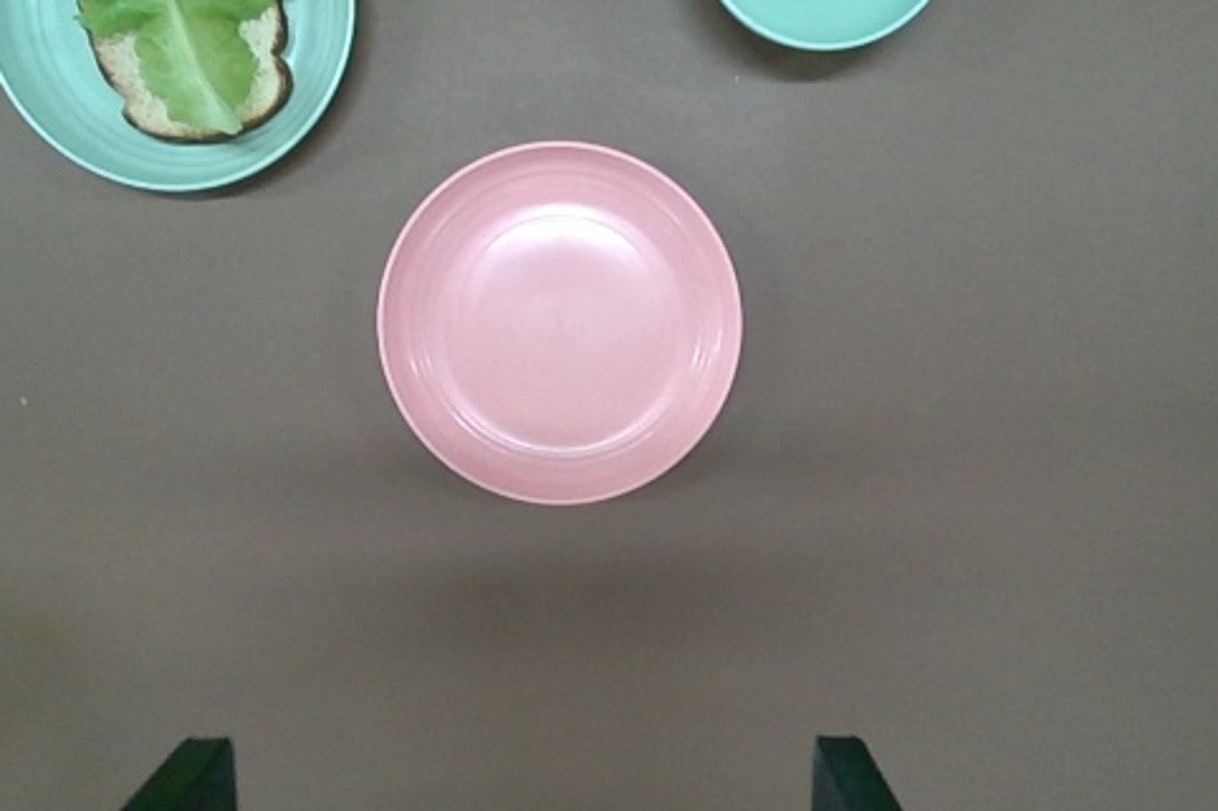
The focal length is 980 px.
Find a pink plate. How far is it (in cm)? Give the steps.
Pixel: (562, 322)
Edges: (431, 195), (686, 450)
Span in pixels = √((686 - 431)² + (450 - 195)²) = 361 px
Physical span ≈ 19.7 cm
Distance = focal length × physical span / span in pixels = 980 × 19.7 / 361 = 53.5 cm
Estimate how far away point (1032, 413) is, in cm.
56.3
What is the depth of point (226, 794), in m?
0.15
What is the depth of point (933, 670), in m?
0.58
